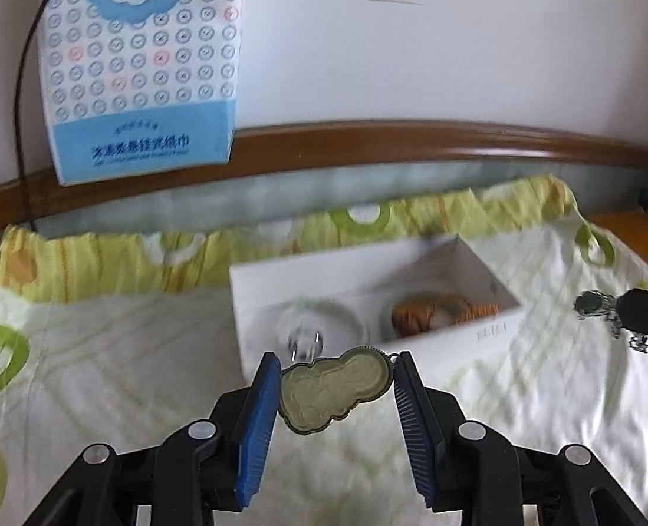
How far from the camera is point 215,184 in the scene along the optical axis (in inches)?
13.47

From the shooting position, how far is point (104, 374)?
0.22 m

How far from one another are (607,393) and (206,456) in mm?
284

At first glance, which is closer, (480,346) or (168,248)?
(480,346)

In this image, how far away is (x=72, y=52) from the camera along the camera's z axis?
173 mm

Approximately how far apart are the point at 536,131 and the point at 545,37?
0.13m

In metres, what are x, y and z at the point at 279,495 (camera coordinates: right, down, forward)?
(-0.026, 0.126, 0.167)

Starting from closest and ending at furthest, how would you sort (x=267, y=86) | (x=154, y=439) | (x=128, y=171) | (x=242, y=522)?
(x=242, y=522) → (x=154, y=439) → (x=128, y=171) → (x=267, y=86)

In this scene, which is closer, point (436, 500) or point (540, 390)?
point (436, 500)

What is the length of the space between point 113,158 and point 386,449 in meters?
0.28

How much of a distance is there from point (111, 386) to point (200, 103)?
20.9 centimetres

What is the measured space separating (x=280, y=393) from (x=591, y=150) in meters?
0.55

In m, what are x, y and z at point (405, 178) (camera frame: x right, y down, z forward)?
(0.094, -0.098, 0.407)

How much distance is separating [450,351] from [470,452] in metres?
0.15

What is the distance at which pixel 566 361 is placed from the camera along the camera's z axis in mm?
233

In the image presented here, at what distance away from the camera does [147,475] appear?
6.4cm

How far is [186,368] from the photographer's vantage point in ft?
0.76

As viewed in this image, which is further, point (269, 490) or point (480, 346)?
point (480, 346)

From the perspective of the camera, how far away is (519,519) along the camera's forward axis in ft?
0.15

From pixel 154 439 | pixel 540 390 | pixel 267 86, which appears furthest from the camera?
pixel 267 86

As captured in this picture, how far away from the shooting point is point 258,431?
8.5 centimetres

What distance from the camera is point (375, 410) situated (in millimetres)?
211

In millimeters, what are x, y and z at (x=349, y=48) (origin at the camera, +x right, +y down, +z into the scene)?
(23, -208, 306)
